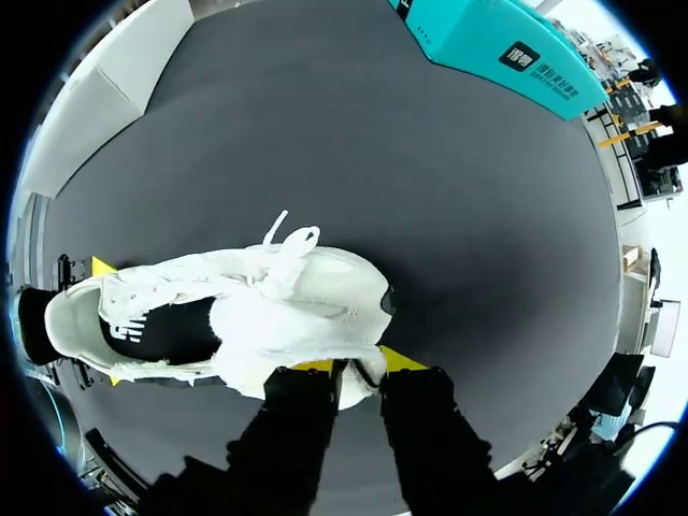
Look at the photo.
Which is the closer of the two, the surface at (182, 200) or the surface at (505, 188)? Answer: surface at (182, 200)
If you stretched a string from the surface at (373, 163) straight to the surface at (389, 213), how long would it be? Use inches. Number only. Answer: 1.9
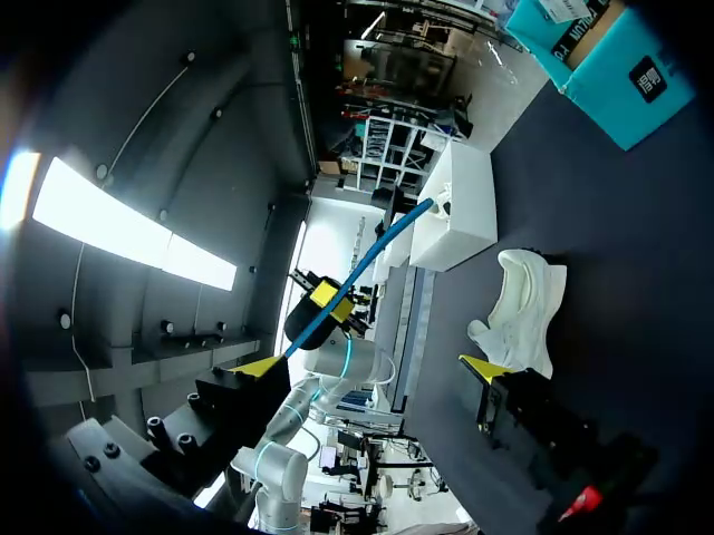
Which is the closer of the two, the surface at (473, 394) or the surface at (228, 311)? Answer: surface at (473, 394)
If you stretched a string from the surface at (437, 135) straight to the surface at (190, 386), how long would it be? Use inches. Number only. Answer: 215.4
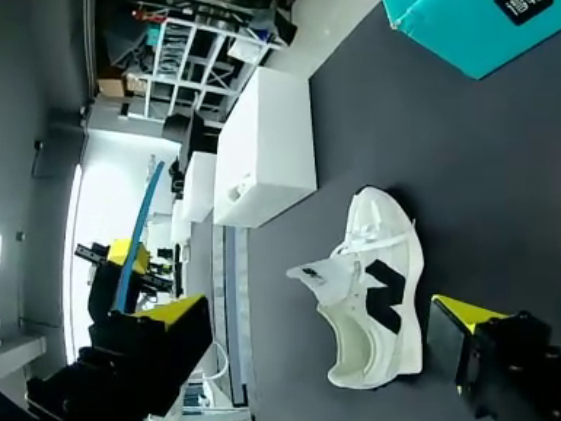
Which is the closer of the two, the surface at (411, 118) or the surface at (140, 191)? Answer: surface at (411, 118)
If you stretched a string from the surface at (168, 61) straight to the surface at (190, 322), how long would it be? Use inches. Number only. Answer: 160.5
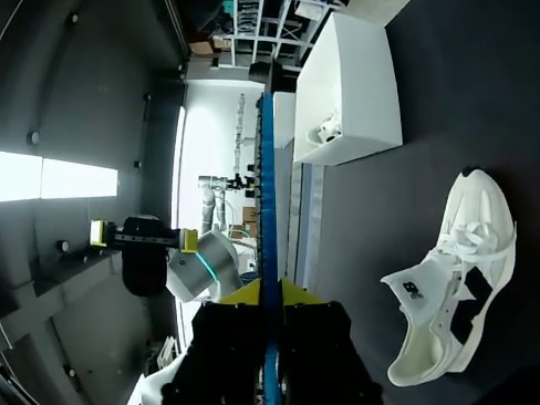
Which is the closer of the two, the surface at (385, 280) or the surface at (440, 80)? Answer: surface at (385, 280)
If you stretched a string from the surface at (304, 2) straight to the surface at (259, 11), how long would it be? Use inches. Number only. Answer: 26.1
